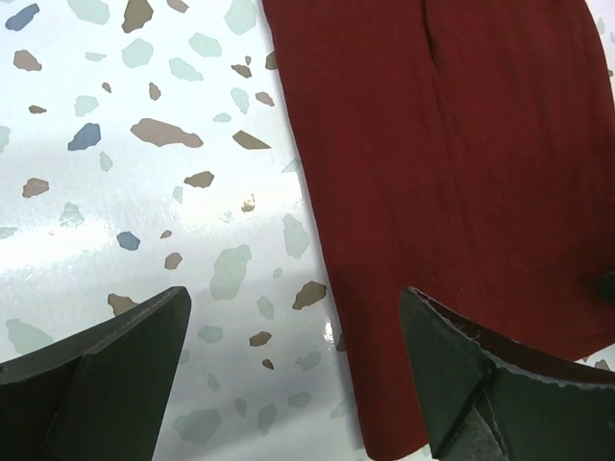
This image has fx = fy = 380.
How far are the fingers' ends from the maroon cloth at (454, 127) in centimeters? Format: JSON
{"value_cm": 14.3}
